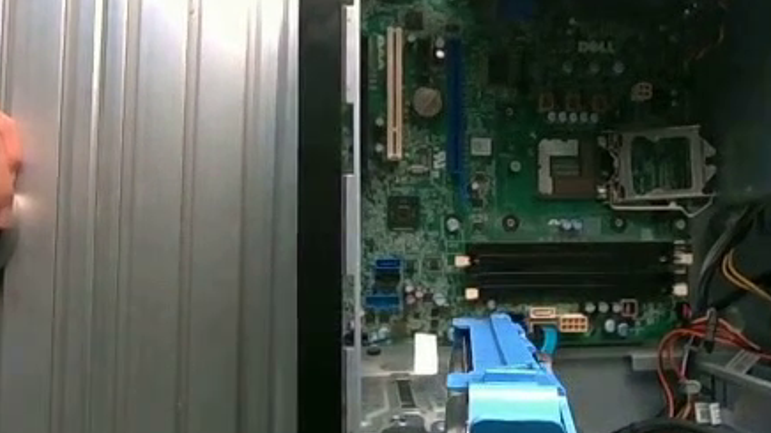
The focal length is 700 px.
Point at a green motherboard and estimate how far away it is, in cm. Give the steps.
Location: (492, 115)
Edge pixels: (527, 18), (527, 320)
Span in the image = 320 - 18 = 302 px
Physical span ≈ 20.4 cm
Depth = focal length × physical span / span in the image = 700 × 20.4 / 302 = 47.3 cm
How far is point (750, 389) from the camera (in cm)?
40.2
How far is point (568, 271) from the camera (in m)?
0.466
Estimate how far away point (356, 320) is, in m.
0.304
